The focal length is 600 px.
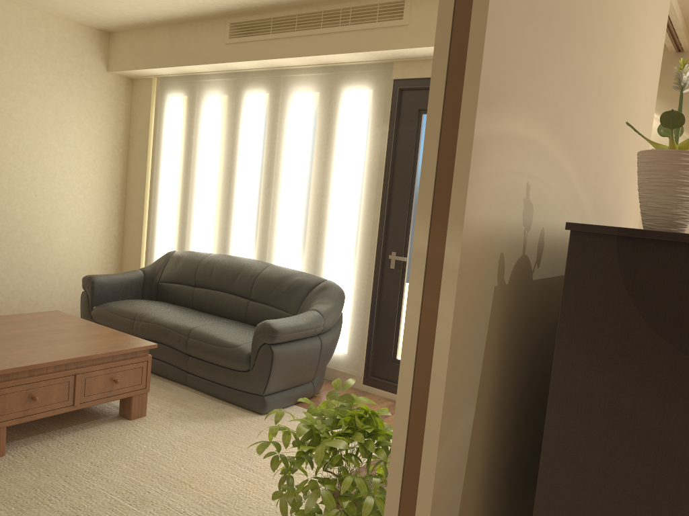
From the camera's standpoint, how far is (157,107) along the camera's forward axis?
6198 mm

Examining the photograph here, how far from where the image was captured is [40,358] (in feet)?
10.7

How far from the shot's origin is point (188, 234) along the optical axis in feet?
19.6

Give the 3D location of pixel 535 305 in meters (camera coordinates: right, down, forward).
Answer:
(0.53, 0.13, 1.66)

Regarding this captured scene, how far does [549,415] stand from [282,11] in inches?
169

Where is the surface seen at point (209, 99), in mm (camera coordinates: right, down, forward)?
(-1299, -1532, 5745)

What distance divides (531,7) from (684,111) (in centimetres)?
265

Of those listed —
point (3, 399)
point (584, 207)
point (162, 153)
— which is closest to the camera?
point (584, 207)

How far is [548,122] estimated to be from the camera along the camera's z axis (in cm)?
154

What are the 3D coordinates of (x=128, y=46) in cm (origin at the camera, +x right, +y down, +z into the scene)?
(-218, -214, 601)

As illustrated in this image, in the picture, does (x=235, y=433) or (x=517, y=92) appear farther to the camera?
(x=235, y=433)

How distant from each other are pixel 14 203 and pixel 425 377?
5.52 meters

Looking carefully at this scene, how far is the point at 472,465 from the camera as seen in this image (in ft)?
4.67

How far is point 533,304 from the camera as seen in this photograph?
1.64 m

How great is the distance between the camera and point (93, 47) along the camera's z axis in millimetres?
6064

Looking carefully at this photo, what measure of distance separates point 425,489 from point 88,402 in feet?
9.16

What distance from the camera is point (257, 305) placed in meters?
4.84

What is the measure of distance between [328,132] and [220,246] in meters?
1.60

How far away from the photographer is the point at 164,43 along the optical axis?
5681 mm

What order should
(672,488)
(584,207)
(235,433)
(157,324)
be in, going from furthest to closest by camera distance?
(157,324) → (235,433) → (584,207) → (672,488)

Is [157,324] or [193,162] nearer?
[157,324]

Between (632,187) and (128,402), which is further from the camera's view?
(128,402)

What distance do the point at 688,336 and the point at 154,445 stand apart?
3002 millimetres
